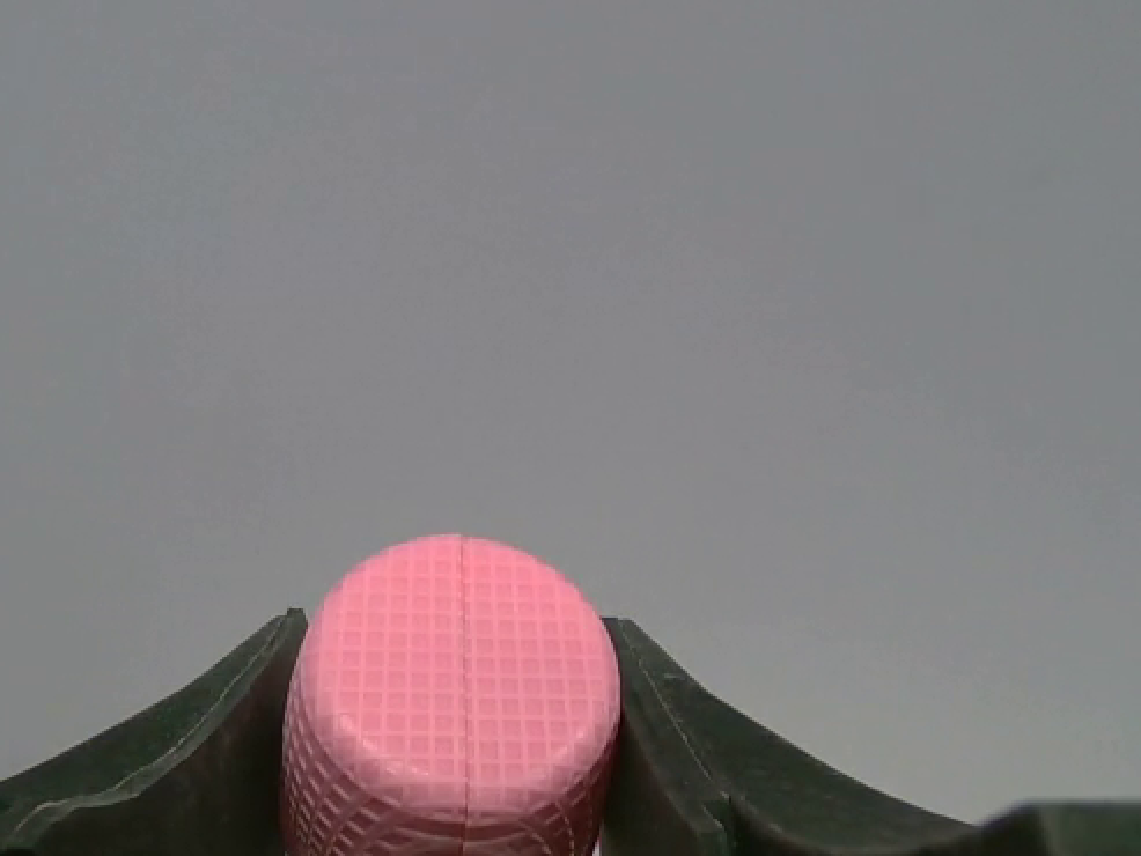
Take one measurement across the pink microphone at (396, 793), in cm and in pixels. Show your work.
Real size ≈ 4.0 cm
Opposite edges: (284, 771), (597, 834)
Size in pixels = √((597 − 284)² + (834 − 771)²) = 319 px
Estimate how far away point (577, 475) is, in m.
0.343
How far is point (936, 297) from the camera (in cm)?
29.4
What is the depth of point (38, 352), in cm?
31.4
